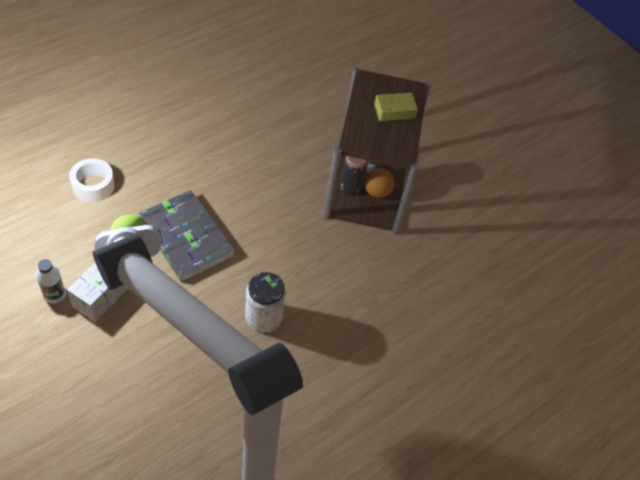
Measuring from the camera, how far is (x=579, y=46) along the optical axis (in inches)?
101.32

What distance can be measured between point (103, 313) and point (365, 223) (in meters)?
0.689

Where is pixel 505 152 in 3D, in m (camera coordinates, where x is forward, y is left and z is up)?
(2.277, -0.527, 0.248)

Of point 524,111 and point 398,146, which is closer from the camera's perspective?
point 398,146

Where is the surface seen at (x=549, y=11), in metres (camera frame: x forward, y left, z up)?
(2.660, -0.761, 0.758)

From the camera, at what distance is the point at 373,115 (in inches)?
76.26

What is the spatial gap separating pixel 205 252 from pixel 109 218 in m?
0.272

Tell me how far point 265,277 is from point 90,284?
396 millimetres

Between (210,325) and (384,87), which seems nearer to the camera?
(210,325)

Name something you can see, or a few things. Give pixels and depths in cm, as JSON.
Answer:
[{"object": "bottle", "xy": [50, 281], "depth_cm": 179.0}]

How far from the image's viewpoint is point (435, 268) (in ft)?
6.644

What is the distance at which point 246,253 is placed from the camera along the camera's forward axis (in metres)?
1.994

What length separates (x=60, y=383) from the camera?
1.752 m

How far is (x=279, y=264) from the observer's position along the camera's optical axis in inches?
78.14

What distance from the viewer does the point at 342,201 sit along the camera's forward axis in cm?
209.6

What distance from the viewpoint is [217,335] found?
1.168 meters

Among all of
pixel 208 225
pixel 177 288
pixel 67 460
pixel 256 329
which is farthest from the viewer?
pixel 208 225

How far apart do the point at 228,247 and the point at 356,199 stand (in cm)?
37.2
